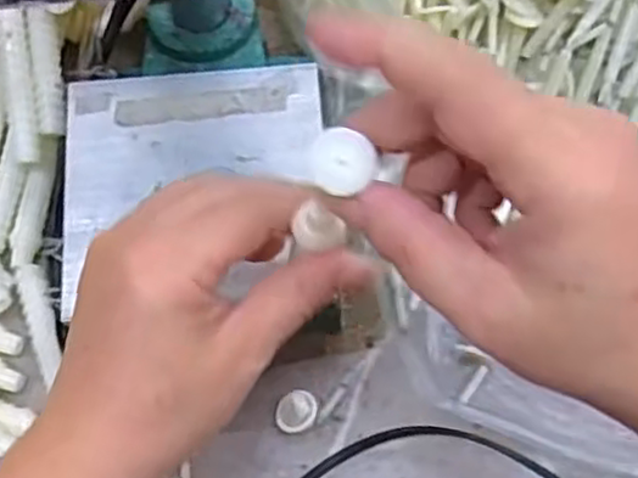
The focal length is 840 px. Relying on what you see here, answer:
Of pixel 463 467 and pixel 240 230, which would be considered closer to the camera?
pixel 240 230

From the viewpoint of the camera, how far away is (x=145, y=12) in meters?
0.44

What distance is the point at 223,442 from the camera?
392 mm

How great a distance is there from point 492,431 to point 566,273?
0.21 metres

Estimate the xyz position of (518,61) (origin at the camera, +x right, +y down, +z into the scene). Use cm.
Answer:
(10.3, -9.2, 43.4)

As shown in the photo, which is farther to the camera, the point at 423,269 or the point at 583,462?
the point at 583,462

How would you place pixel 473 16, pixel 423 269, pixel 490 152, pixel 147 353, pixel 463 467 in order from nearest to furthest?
pixel 490 152 → pixel 423 269 → pixel 147 353 → pixel 463 467 → pixel 473 16

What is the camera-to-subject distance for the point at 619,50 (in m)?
0.41

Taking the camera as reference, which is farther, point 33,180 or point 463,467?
point 33,180

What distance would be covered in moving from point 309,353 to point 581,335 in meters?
0.22

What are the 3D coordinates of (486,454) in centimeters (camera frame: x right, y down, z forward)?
(7.7, 9.9, 38.5)

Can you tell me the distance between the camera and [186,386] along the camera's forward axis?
25.5 cm

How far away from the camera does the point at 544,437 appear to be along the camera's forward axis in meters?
0.39

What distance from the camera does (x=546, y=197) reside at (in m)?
0.20

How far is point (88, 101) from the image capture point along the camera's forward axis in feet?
1.32

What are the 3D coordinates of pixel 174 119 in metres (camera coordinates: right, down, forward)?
(-0.069, -0.057, 0.402)

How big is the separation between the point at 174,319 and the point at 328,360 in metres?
0.17

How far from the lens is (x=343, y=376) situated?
402 mm

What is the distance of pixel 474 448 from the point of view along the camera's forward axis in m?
0.39

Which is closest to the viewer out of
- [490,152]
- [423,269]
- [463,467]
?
[490,152]

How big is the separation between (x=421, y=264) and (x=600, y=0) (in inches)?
9.62

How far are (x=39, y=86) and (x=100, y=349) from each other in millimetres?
209
